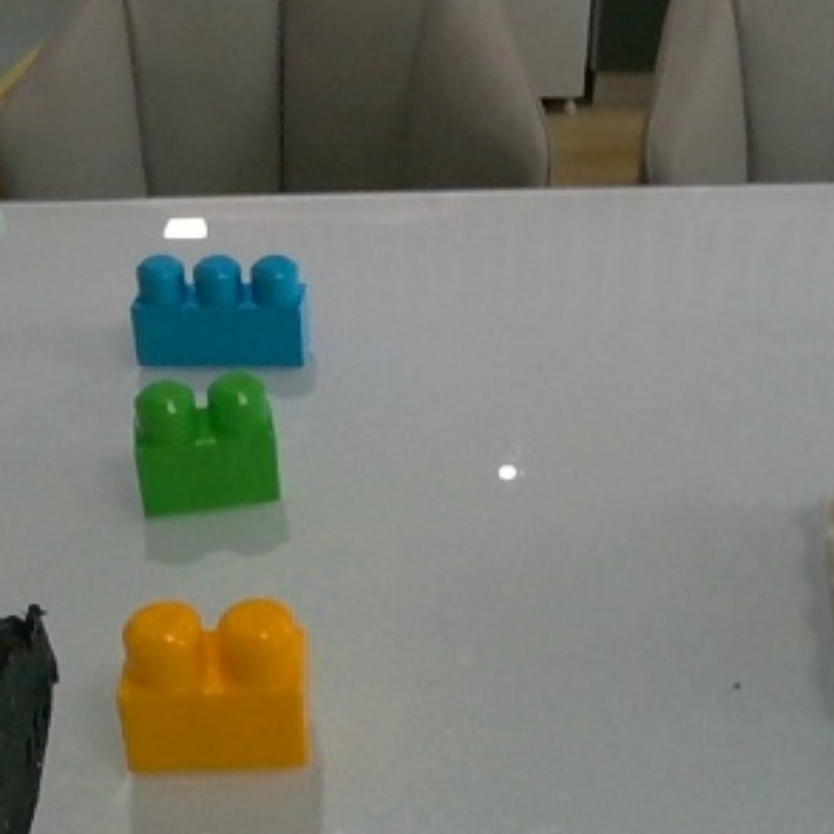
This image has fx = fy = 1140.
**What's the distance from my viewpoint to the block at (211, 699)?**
15 inches

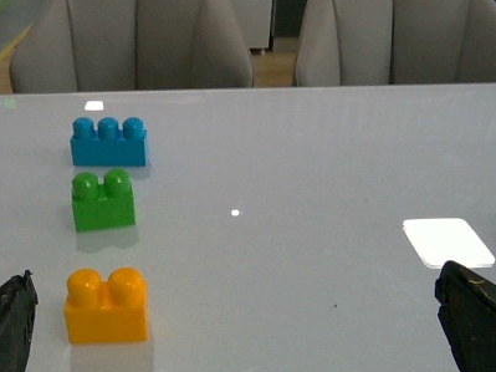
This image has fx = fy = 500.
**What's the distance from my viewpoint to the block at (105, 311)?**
15 inches

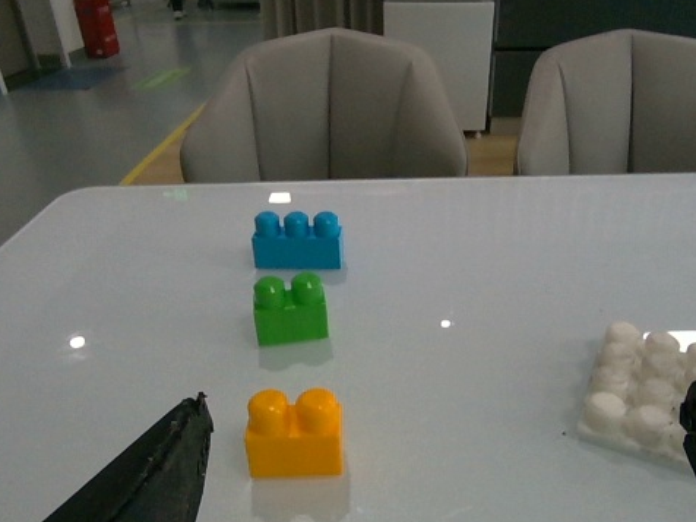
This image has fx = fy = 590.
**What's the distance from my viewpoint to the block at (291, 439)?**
15 inches

